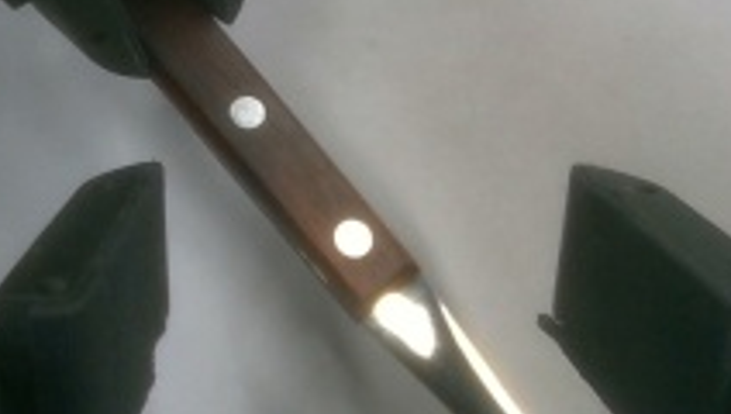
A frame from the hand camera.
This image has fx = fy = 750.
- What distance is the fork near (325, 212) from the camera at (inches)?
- 4.4 in or so.
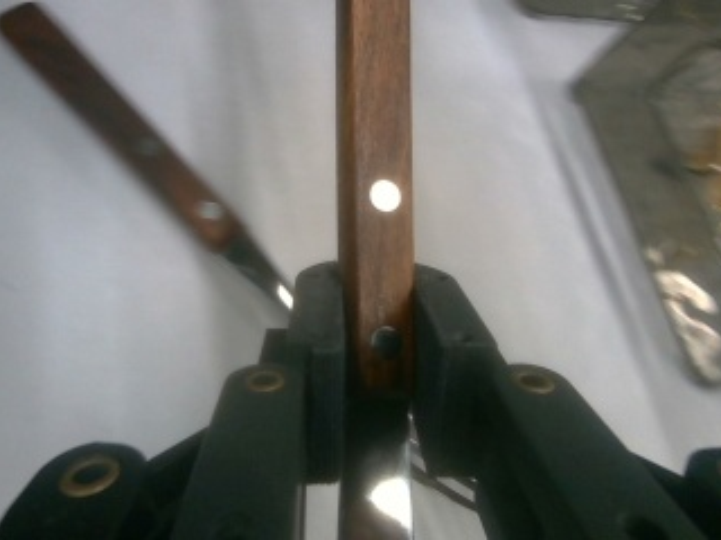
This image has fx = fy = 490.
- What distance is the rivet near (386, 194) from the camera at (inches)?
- 3.5 in or so.
